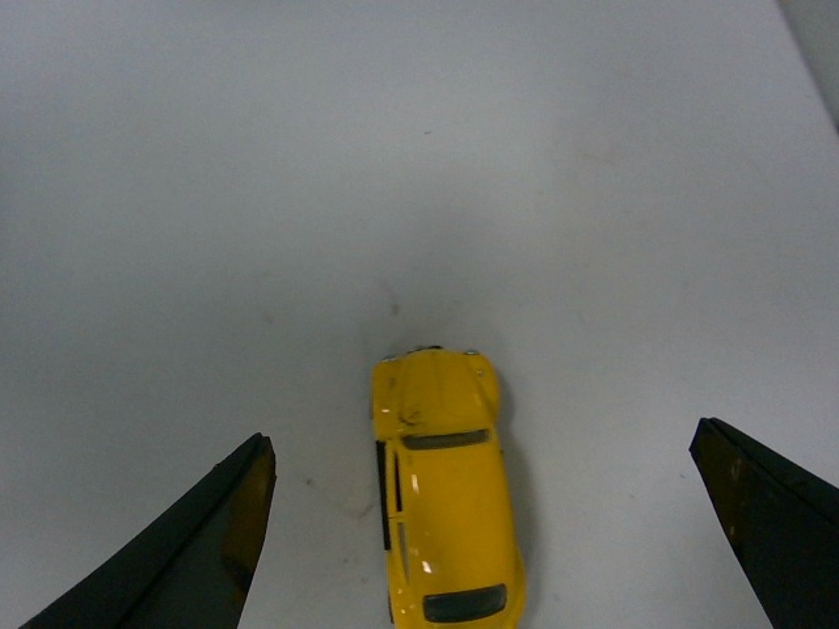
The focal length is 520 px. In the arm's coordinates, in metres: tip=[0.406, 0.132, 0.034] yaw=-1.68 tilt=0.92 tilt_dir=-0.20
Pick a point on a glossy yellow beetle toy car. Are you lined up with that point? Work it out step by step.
Glossy yellow beetle toy car: at (455, 569)
Spot straight below the gripper: (416, 475)
Gap right in the image ≈ 0.012 m
Gap up in the image ≈ -0.027 m
Image right, in the arm's axes = (cos(yaw), sin(yaw)) = (cos(-1.68), sin(-1.68)) = (-0.109, -0.994)
Image up, in the arm's axes = (-sin(yaw), cos(yaw)) = (0.994, -0.109)
Move = gap right × image right + gap up × image up = 0.012 × (-0.109, -0.994) + (-0.027) × (0.994, -0.109) = (-0.028, -0.009) m
Goal = tip + move = (0.406, 0.132) + (-0.028, -0.009) = (0.378, 0.123) m
Distance to move = √((-0.028)² + (-0.009)²) = 0.029 m
Lined up (within 0.02 m)? 0.029 ≥ 0.02, so no
